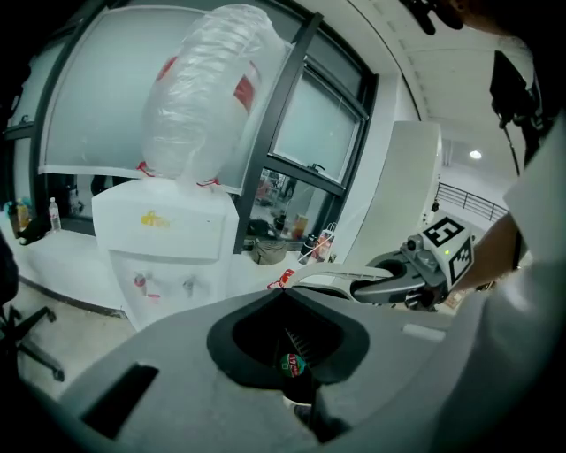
which is nearer, the spot at (263,104) or the spot at (202,216)
the spot at (202,216)

distance camera the spot at (370,118)
1.017 m

Measure the straight-line distance from the spot at (263,104) to the spot at (269,176).
0.511 m

what is distance of the spot at (269,176) to the camera
1.015 m

What distance separates the spot at (368,184) from the camera?
1.083 m

Determine whether the spot at (266,195) is located at a distance greater than 1.8 m from the camera.
nope

If I'm looking through this camera, how far away is the spot at (380,149)?
0.975 m

